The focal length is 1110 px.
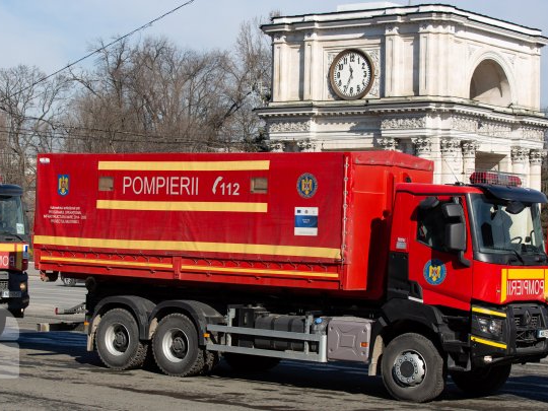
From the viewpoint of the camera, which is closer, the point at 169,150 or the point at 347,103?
the point at 347,103

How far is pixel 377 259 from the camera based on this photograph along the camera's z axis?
15319 mm

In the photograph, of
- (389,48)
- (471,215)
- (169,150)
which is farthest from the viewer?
(169,150)

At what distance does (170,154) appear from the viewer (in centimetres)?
1682

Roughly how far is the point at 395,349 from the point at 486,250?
1.78m

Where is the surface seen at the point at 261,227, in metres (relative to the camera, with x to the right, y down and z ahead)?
(-0.18, 0.32, 15.94)

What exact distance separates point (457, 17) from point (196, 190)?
41.7 m

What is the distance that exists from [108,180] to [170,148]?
192 ft

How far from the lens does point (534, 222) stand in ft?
48.9

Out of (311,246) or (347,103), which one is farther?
(347,103)

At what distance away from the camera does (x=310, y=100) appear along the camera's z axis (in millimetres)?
59686

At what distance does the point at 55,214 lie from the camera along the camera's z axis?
1810 cm

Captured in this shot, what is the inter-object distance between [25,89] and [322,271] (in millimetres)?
61535

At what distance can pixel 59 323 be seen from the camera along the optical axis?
18.3 m

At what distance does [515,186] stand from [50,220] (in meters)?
7.54

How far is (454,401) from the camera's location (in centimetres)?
1492

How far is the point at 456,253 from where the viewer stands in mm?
14277

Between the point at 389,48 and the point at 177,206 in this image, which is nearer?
the point at 177,206

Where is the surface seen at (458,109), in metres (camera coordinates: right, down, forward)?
(9.38, -4.91, 56.92)

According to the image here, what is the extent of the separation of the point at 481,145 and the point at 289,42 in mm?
12003

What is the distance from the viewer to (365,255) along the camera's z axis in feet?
50.2

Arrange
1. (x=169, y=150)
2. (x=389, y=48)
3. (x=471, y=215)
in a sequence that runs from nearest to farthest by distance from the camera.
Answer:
(x=471, y=215)
(x=389, y=48)
(x=169, y=150)

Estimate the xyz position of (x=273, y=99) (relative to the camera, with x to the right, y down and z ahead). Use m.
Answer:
(-0.03, -5.86, 61.69)
